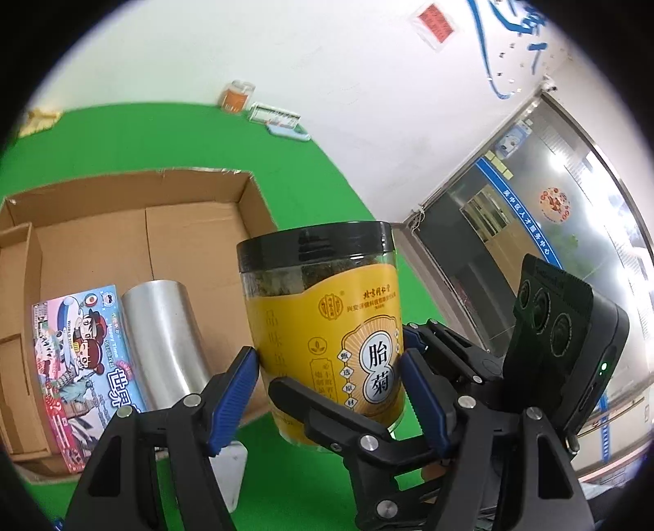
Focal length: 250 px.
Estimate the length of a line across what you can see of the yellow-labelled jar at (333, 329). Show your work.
True size ≈ 6.6 cm
Edges: (252, 338), (400, 322)
Size in the image = √((400 − 252)² + (338 − 322)²) = 149 px
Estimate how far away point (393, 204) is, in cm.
201.7
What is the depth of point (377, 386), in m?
0.100
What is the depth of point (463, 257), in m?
2.181
